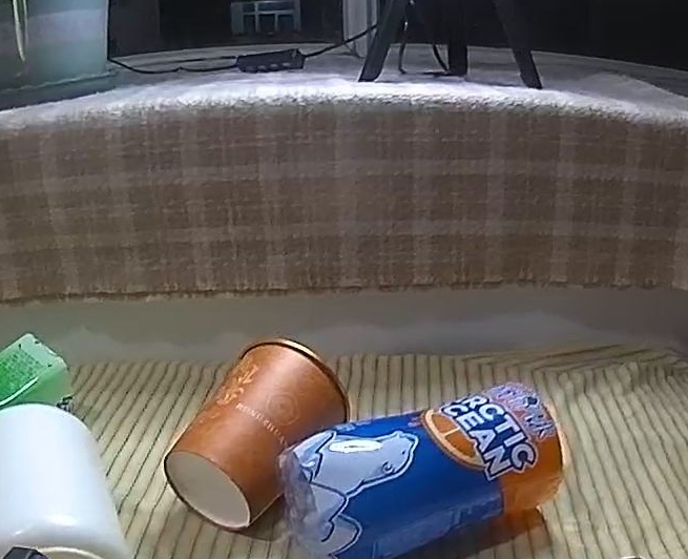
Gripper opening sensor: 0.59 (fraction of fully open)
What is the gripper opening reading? 0.59 of fully open
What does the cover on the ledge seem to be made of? Woven fabric
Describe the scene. Several items lie on a striped, ribbed cloth, including an orange-brown cup, a blue and orange package with a cartoon bear, a white container and a green item. Behind them is a raised ledge draped with a plaid cloth. A black power strip, the legs of a black stand and part of a pale pot are on the ledge, with dark windows beyond.
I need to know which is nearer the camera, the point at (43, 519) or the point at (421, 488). The point at (43, 519)
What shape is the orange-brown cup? It is a round cup that tapers from one end to the other.
